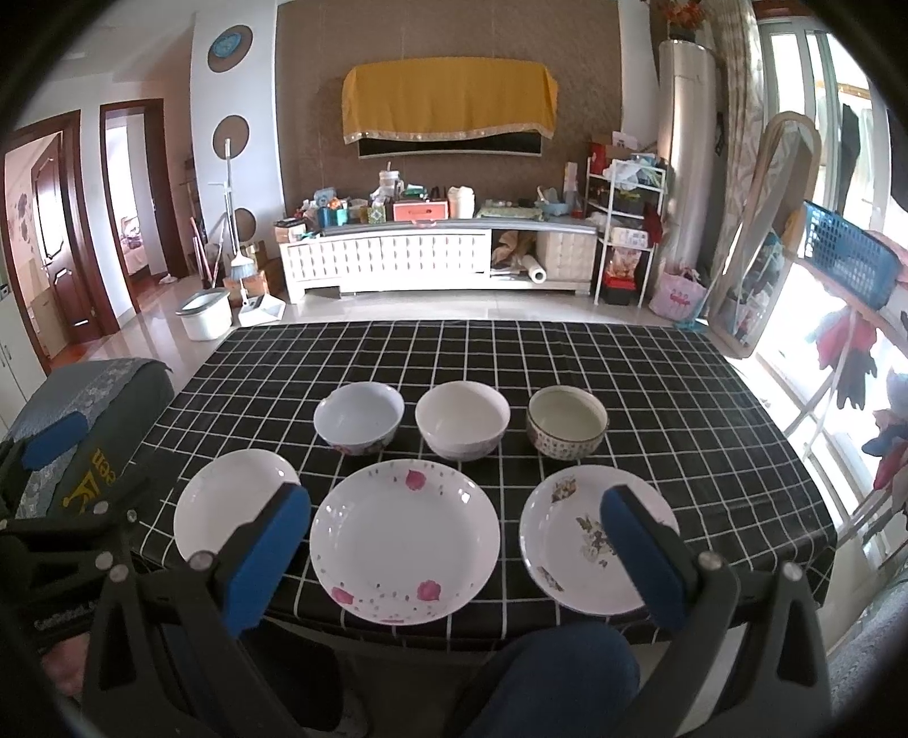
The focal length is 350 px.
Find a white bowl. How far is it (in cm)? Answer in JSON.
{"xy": [463, 418], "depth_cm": 45.4}
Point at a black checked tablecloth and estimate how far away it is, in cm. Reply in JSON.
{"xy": [652, 391], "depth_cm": 53.4}
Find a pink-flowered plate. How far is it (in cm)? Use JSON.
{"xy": [404, 539], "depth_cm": 33.6}
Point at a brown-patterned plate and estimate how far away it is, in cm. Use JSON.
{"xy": [590, 539], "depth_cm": 32.7}
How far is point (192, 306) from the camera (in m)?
1.481
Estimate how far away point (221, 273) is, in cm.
184.6
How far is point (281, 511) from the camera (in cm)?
8.9
